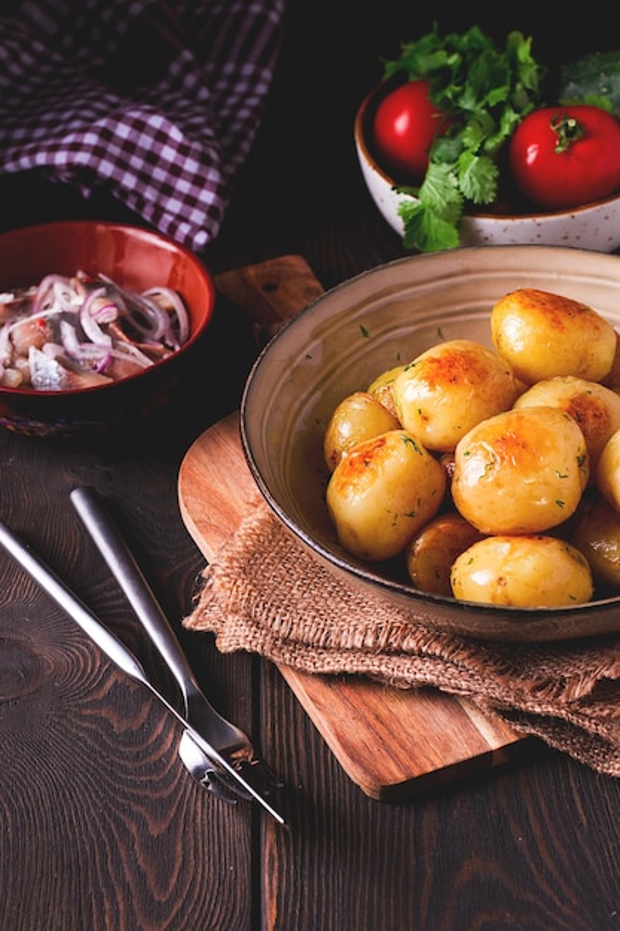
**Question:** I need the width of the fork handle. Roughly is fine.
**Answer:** about 1 centimetre

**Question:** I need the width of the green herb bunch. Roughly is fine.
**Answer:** about 8 centimetres

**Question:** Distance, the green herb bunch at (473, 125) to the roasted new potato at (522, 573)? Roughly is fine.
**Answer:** about 36 centimetres

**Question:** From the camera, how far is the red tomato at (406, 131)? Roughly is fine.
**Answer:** about 94 centimetres

